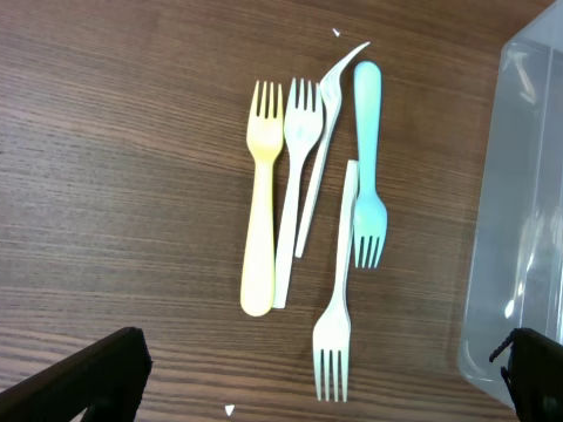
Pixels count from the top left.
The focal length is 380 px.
Would the centre of the photo get closer to the blue handle @ (367, 77) if the blue handle @ (367, 77) were nudged slightly leftward? yes
If you scatter-plot the objects' pixel coordinates on matplotlib's default y-up axes without inverting them, which of the white fork @ (333, 324) or the blue handle @ (367, 77) is plotted lower? the blue handle
If we keep only the pixel columns to the left of the blue fork @ (370, 216)'s center, is the yellow fork @ (265, 121)'s center kept? yes
Starting your eye at the yellow fork @ (265, 121) in the image and moving it to the blue fork @ (370, 216), does your gaze move left or right? right
Cropping away the half of the image with the blue handle @ (367, 77), which half would be kept, left or right? left
